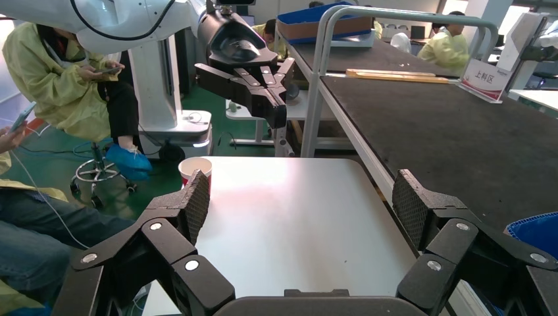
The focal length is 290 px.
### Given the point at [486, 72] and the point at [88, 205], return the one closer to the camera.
The point at [486, 72]

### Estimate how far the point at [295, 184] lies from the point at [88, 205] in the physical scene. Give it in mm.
About 1657 millimetres

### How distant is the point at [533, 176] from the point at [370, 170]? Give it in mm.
About 312 millimetres

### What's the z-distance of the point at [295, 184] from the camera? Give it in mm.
About 848 millimetres

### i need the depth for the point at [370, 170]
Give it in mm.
About 629 millimetres

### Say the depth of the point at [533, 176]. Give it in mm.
About 563 millimetres

